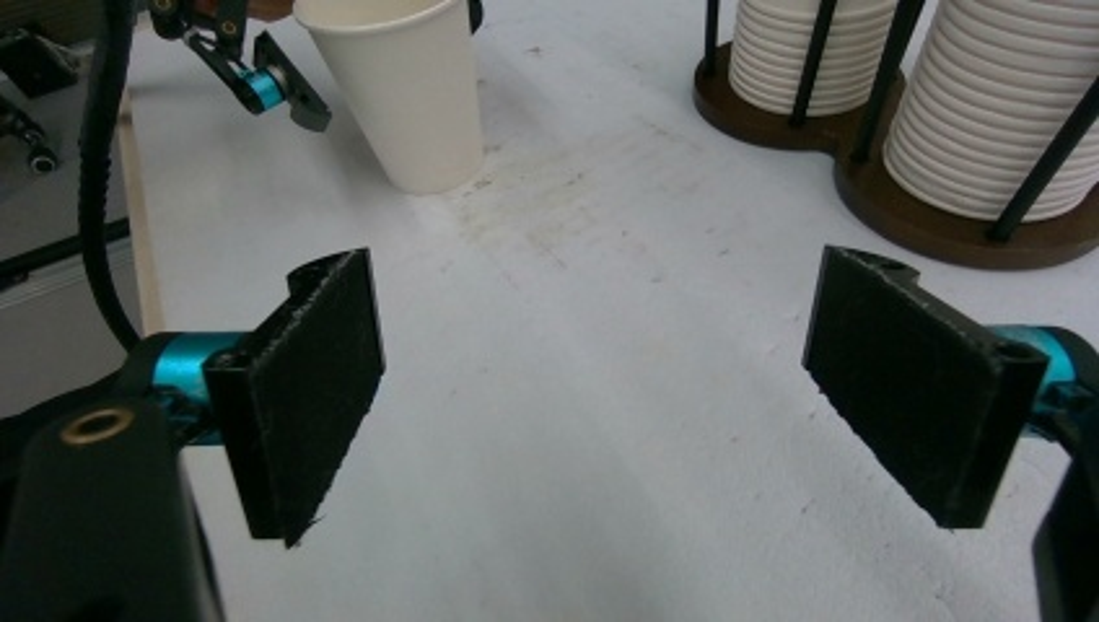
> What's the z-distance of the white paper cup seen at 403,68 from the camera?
23.4 cm, roughly.
